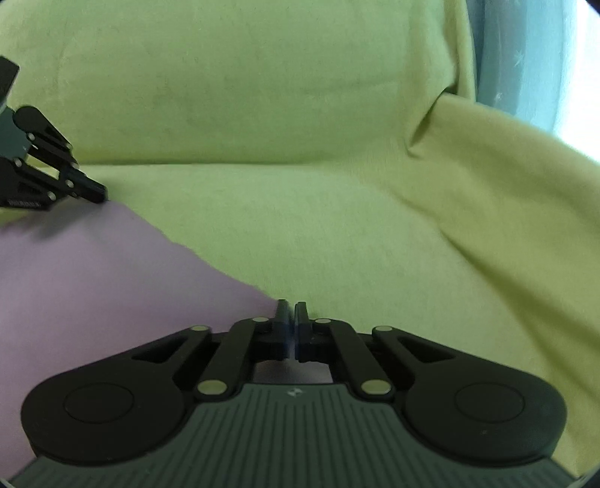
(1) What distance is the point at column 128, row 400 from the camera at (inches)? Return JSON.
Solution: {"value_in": 1.9}
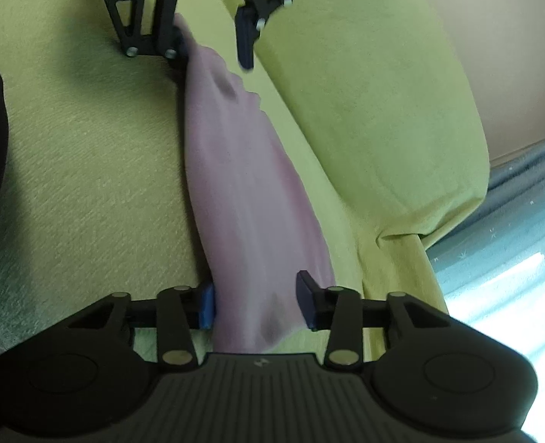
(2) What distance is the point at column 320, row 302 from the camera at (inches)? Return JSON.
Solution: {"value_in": 4.0}
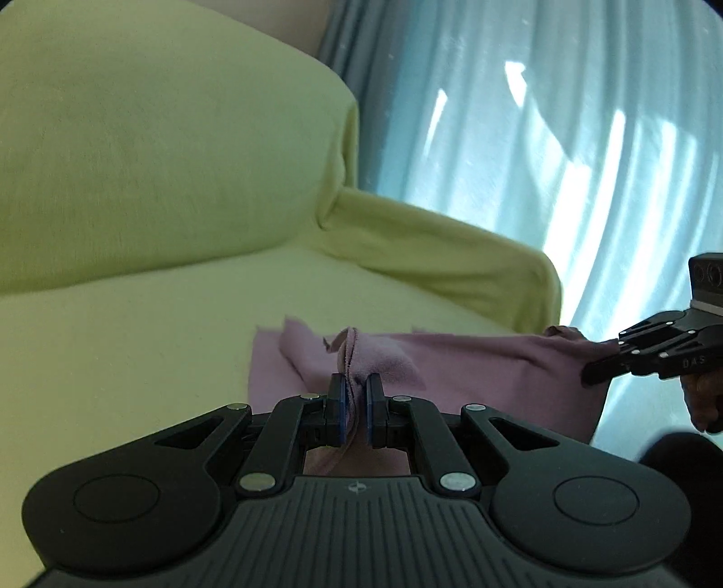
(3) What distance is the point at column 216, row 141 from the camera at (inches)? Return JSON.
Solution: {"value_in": 16.8}
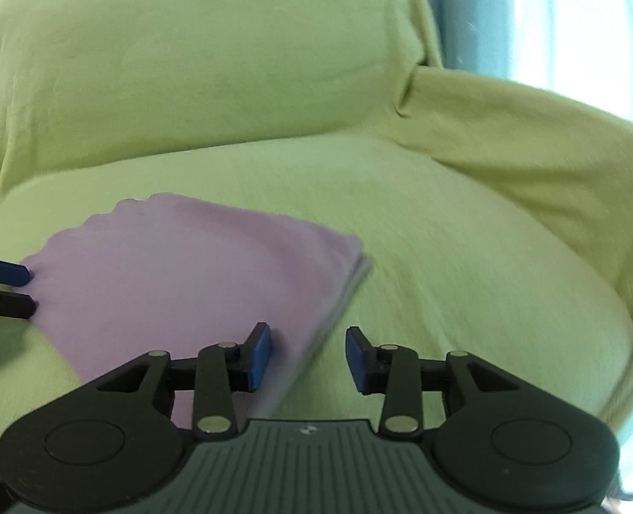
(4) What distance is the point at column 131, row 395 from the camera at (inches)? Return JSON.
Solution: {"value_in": 2.4}
